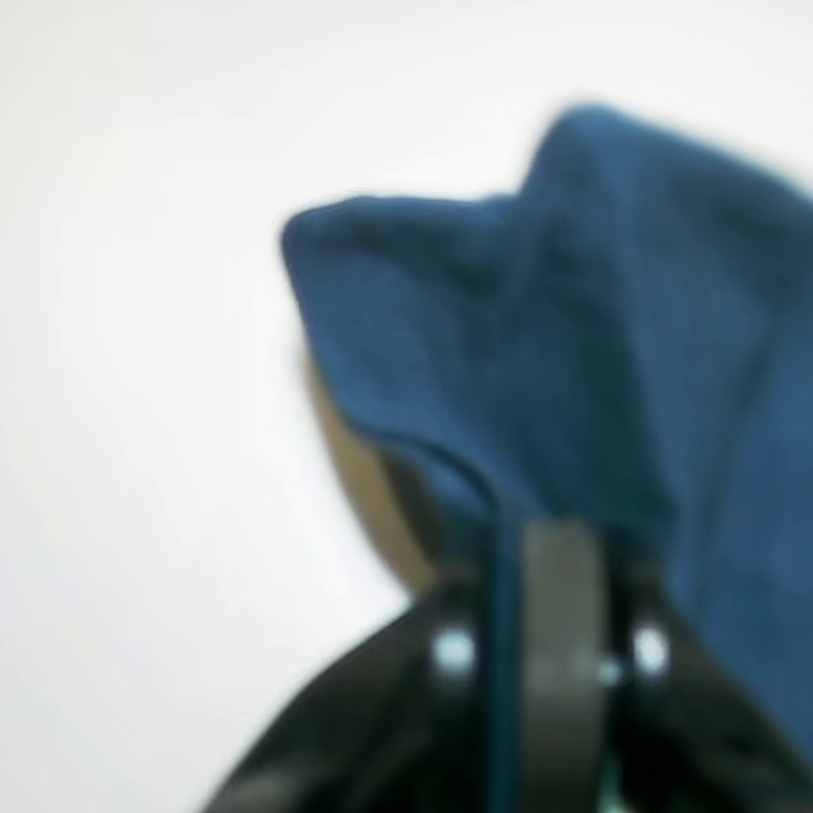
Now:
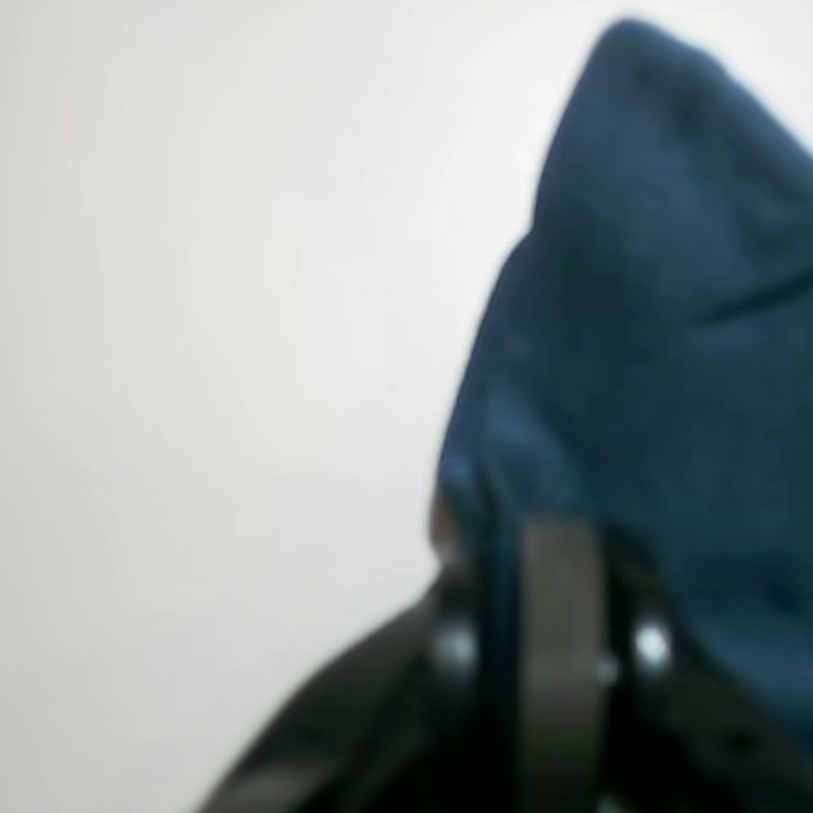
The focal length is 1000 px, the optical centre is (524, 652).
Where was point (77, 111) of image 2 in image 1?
out of view
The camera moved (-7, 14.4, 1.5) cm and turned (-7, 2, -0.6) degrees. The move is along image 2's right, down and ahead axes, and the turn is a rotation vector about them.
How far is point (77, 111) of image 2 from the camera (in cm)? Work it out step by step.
Match in image 1: out of view, so can't triangulate
Depth by eye ≈ 12.5 cm
